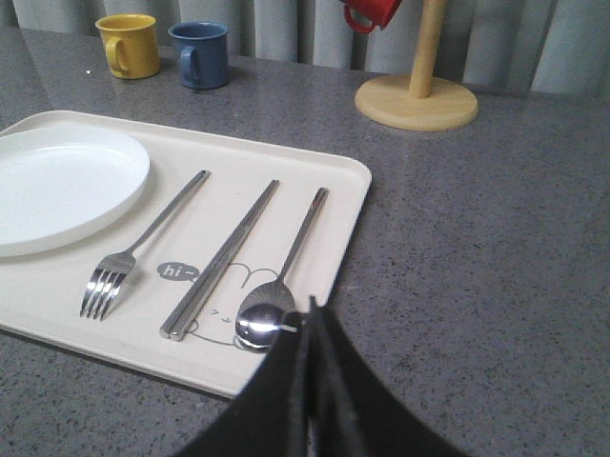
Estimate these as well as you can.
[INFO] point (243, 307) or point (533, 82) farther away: Point (533, 82)
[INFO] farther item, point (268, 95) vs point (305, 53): Point (305, 53)
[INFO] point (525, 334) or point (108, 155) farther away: Point (108, 155)
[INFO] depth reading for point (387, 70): 669 mm
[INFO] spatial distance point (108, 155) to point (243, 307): 243 mm
